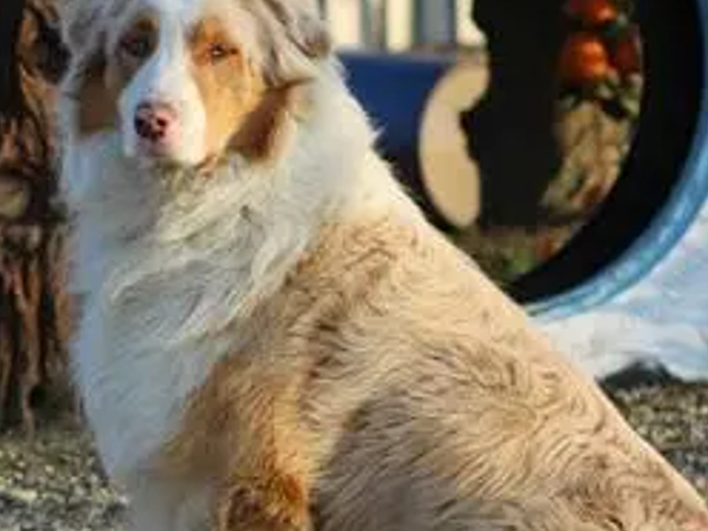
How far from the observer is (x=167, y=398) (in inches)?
320

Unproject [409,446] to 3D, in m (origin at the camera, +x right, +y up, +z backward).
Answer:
(0.08, -0.26, -7.98)

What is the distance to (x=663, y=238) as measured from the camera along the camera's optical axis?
14.0 metres

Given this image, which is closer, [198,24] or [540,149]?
[198,24]

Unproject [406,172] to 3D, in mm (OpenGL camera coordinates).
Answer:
(161, 283, -17104)

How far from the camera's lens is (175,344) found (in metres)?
8.18

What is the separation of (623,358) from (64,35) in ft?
17.2

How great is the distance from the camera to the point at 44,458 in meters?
12.3

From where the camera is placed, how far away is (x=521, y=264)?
15973 millimetres

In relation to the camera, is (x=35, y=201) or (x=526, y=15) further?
(x=526, y=15)

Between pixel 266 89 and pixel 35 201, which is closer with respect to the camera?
pixel 266 89

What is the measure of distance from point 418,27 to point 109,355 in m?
14.7

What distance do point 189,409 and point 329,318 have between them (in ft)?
0.84

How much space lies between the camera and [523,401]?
8049 millimetres

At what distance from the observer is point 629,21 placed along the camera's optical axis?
1658 centimetres

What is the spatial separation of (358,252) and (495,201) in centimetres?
894

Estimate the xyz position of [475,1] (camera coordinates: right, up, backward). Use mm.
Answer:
(372, 809, -17169)

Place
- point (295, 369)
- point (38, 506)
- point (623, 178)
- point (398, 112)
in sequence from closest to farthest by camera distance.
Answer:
point (295, 369), point (38, 506), point (623, 178), point (398, 112)

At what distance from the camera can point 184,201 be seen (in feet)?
27.2

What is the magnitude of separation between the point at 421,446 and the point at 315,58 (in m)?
0.71

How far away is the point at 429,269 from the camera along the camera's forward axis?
27.4ft

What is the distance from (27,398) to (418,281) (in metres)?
4.31

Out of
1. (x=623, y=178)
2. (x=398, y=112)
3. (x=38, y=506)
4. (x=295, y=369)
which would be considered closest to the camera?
(x=295, y=369)
